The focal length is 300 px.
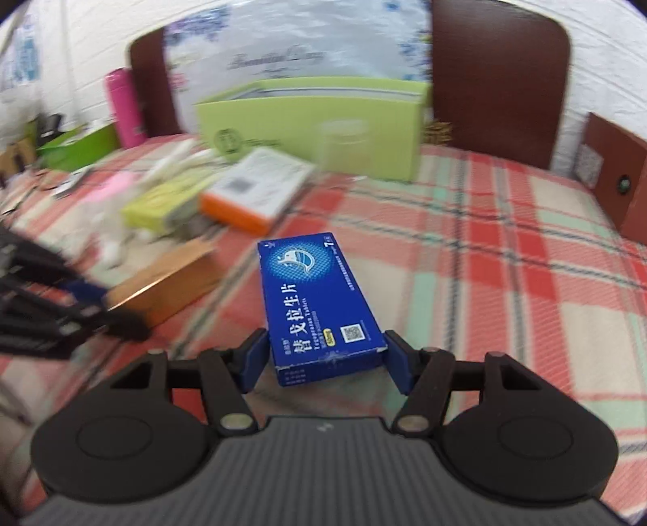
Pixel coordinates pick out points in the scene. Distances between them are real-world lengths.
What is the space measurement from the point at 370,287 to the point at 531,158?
0.362 meters

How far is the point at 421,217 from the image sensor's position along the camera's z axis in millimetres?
266

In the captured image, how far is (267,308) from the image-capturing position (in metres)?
0.138

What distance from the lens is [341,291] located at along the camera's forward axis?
0.145 metres

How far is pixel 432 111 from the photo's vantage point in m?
0.380

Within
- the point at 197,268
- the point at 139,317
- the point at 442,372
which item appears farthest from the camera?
the point at 197,268

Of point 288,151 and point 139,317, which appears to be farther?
point 288,151

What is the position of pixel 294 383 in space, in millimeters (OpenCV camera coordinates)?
(-12, 51, 119)

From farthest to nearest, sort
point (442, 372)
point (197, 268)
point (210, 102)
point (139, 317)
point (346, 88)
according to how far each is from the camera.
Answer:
point (346, 88), point (210, 102), point (197, 268), point (139, 317), point (442, 372)

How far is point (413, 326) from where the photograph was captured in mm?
181

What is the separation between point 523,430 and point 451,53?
0.440m

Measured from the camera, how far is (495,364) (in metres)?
0.078

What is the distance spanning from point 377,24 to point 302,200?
0.958 ft

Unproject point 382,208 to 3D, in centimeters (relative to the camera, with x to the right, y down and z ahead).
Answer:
(5.5, -5.0, 27.9)

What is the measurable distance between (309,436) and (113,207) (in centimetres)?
34.6

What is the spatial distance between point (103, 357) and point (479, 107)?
20.04 inches

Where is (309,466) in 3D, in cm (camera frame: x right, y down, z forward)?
(-0.2, 3.6, 4.4)

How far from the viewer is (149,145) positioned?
0.521 metres

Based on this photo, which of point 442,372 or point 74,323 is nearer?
point 442,372

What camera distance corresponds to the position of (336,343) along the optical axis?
122 millimetres

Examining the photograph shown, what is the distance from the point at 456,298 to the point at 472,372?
0.120m

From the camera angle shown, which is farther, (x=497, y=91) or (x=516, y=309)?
(x=497, y=91)

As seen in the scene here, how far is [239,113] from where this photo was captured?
0.318 m
